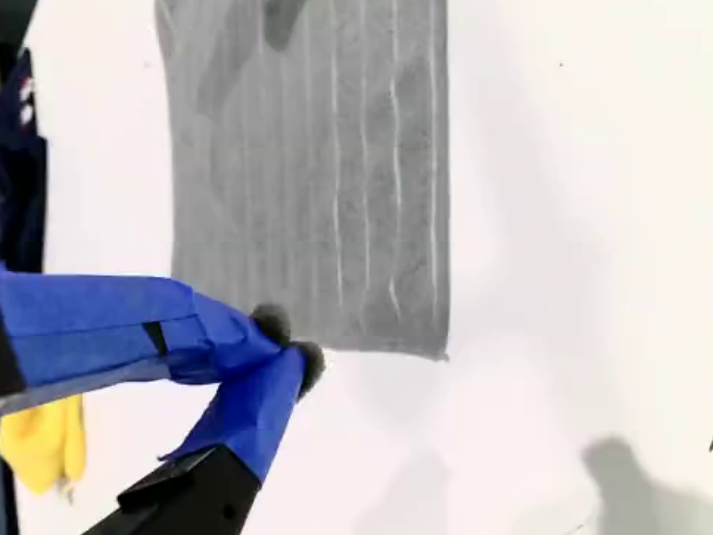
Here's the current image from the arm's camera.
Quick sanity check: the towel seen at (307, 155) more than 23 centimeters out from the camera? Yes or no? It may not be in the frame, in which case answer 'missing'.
Yes.
